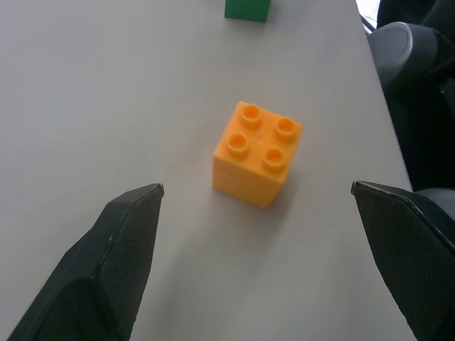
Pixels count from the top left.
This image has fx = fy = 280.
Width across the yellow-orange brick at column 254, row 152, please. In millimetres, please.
29
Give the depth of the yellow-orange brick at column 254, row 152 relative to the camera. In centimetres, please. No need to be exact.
11
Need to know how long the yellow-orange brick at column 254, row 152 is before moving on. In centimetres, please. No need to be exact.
4
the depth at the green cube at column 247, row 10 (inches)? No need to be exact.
8
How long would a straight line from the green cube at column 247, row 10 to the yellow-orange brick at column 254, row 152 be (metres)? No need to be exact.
0.13
